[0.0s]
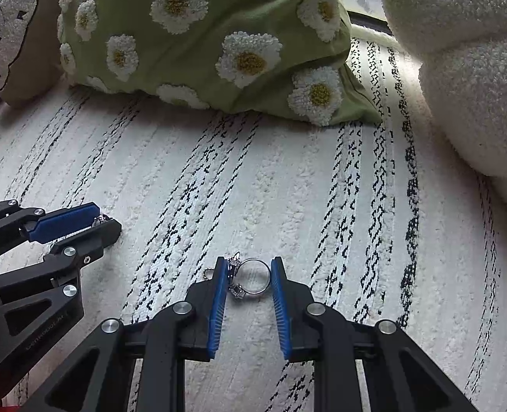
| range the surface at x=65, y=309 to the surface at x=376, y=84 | 30.2 cm |
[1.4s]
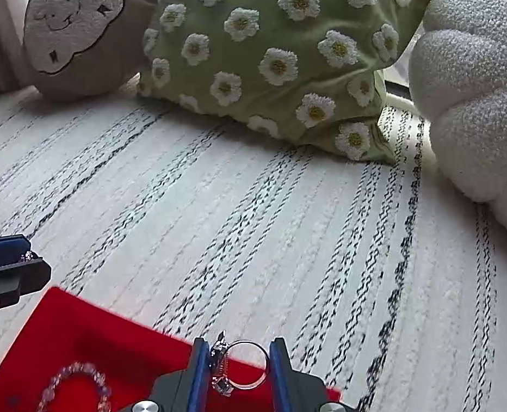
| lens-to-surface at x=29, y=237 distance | 30.7 cm |
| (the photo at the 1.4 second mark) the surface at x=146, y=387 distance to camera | 20.1 cm |
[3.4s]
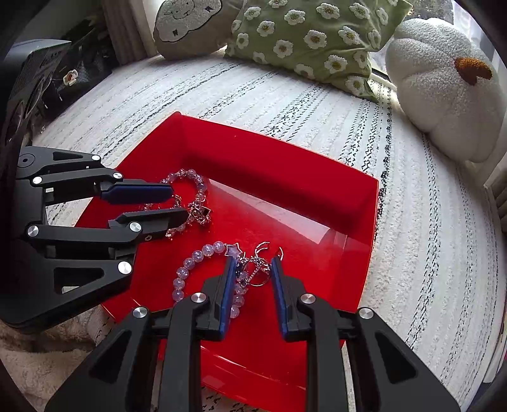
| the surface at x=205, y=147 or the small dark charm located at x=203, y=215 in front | The small dark charm located at x=203, y=215 |
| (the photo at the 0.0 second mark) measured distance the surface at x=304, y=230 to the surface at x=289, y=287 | 5.3 cm |
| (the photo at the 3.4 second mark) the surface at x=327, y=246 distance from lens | 16.1 cm |
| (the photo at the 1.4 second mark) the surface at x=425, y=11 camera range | 36.1 cm |
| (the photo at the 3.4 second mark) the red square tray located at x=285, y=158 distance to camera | 16.2 cm |
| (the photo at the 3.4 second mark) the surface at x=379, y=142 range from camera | 23.7 cm |
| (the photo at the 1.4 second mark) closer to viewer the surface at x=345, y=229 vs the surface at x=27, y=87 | The surface at x=345, y=229 |
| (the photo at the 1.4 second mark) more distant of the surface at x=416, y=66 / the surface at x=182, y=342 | The surface at x=416, y=66 |
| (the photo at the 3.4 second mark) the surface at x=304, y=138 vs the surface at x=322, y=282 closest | The surface at x=322, y=282 |
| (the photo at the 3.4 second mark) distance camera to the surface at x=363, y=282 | 9.6 cm |
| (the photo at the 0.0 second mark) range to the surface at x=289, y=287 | 9.7 cm |
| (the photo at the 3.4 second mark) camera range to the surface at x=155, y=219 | 11.5 cm |
